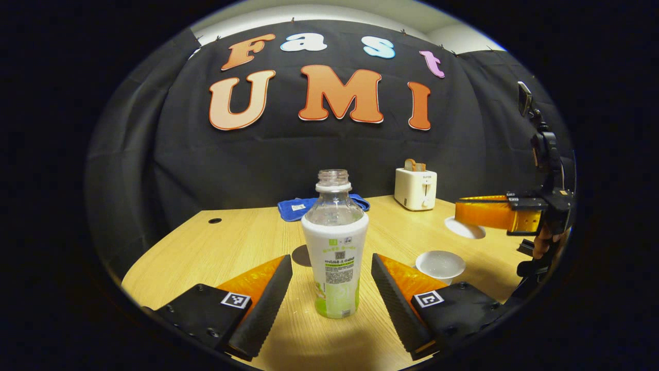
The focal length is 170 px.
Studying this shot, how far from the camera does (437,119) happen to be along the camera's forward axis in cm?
66.6

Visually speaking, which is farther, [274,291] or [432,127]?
[432,127]

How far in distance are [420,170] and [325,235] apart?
1.970ft

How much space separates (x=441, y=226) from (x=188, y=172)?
970 millimetres

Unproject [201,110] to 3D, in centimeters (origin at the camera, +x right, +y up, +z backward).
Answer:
(-54.2, 37.5, -46.6)

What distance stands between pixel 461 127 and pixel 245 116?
115.2cm

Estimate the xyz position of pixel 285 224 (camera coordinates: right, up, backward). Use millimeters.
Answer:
(-132, -127, -486)

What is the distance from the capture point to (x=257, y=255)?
31.2cm

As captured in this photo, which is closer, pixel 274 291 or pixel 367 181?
pixel 274 291

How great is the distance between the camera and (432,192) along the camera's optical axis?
1.743 feet

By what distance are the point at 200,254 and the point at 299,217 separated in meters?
0.344

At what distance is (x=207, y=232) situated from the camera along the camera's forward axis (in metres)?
0.390

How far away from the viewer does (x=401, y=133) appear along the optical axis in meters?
0.662

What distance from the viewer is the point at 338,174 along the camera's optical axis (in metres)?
0.131

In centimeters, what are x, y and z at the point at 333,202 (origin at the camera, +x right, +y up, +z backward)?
(0.4, -1.3, -13.0)

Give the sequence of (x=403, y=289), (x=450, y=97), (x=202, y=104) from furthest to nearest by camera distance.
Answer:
(x=450, y=97) → (x=202, y=104) → (x=403, y=289)

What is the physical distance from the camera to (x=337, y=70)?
525mm

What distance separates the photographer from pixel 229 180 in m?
0.567

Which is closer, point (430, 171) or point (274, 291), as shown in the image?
point (274, 291)

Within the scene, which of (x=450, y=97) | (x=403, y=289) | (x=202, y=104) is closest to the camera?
(x=403, y=289)

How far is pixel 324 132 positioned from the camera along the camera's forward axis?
0.588 meters

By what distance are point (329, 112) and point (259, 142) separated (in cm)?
29.2

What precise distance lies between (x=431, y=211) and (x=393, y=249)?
335 mm
